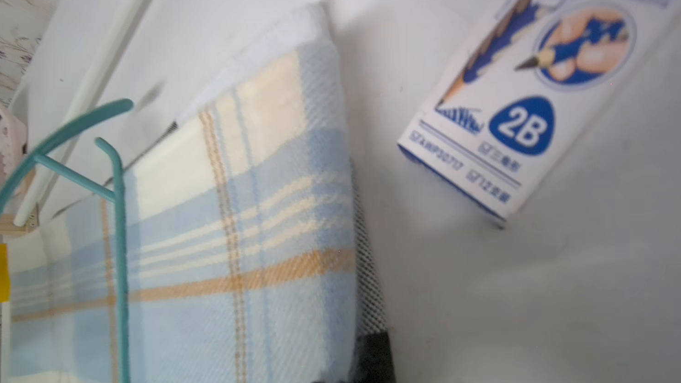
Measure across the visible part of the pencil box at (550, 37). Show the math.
Actual span ≈ 4.2 cm
Opposite edges: (508, 2), (614, 91)
Span in the image = √((614 - 508)² + (91 - 2)²) = 138 px
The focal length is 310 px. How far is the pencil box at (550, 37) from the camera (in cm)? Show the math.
Distance = focal length · actual span / span in the image = 310 · 4.2 / 138 = 9.4 cm
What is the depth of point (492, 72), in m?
0.104
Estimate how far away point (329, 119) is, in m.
0.116
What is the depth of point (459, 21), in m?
0.122
